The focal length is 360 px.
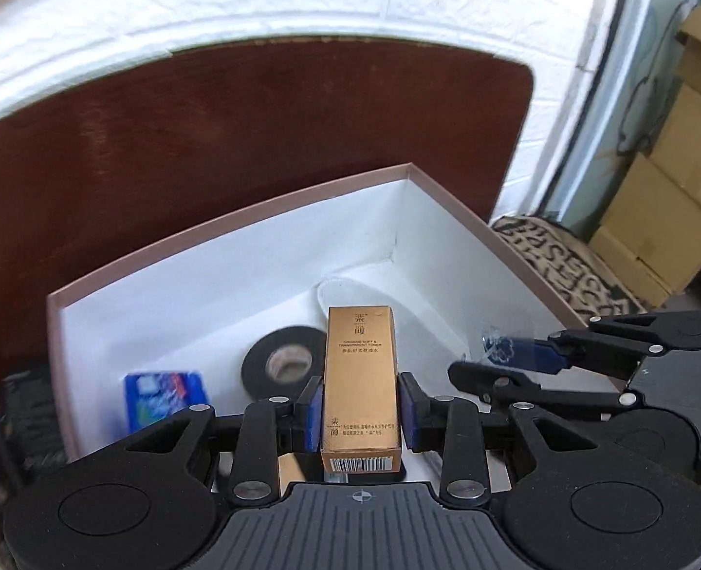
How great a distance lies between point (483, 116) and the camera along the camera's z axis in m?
0.324

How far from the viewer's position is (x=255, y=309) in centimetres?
32.4

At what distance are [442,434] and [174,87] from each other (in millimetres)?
216

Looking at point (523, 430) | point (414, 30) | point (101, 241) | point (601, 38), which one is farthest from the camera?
point (601, 38)

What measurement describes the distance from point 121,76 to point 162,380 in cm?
19.3

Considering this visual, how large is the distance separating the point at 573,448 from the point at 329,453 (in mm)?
81

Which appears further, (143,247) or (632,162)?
(632,162)

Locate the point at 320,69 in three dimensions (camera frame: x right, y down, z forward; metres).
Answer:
(-0.021, -0.144, 0.212)

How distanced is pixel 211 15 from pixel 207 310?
0.739ft

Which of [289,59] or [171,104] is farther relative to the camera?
[289,59]

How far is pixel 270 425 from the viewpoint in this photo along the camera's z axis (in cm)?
8.5

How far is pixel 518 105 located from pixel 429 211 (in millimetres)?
183

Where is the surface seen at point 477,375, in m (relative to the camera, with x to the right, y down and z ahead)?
(0.061, 0.043, 0.164)

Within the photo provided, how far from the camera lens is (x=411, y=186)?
12.33 inches

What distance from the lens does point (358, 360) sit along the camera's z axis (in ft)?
0.490

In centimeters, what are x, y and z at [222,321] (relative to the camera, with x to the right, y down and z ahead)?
(-11.2, 3.1, 30.4)

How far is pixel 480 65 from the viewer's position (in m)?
0.276

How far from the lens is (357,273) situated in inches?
14.60

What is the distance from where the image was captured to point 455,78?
274mm

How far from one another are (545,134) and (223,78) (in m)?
0.542

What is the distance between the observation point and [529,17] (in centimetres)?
31.1

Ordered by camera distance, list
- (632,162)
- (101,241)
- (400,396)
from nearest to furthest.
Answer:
(400,396)
(101,241)
(632,162)

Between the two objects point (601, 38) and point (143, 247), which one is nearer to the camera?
point (143, 247)
